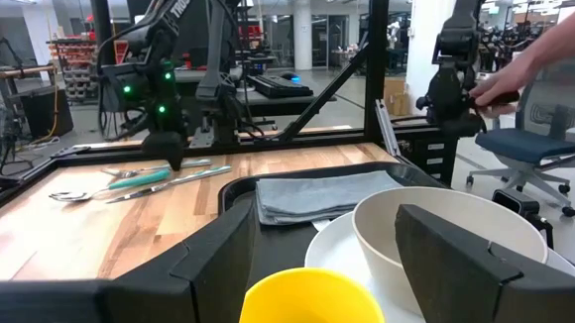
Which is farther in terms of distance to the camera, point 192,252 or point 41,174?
point 41,174

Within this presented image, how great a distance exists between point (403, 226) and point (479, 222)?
1.007 feet

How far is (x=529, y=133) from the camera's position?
2118mm

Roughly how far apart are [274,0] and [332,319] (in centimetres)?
497.6

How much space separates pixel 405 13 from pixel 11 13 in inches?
199.27

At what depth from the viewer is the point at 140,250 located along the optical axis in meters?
0.421

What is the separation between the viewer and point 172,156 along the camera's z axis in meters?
0.583

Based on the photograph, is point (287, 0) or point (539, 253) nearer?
point (539, 253)

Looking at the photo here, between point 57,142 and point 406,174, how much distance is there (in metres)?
4.061

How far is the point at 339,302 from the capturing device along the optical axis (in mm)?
233

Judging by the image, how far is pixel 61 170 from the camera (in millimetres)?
714

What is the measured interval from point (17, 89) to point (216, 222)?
4.745 m

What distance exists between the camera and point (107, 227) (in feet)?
1.575

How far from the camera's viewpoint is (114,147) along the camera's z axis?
0.805 meters

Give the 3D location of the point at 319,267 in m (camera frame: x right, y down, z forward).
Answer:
(0.036, 0.117, 0.356)

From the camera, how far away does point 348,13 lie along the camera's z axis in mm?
4674

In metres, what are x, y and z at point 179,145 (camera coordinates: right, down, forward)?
(-0.194, -0.030, 0.586)

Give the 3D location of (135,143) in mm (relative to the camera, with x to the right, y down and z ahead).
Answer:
(-383, -46, 817)

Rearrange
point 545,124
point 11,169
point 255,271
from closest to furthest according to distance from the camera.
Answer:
point 255,271, point 545,124, point 11,169

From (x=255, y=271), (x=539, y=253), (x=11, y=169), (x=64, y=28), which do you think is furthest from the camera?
(x=64, y=28)

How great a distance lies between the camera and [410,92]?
13.950 ft

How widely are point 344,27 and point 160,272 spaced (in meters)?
5.158
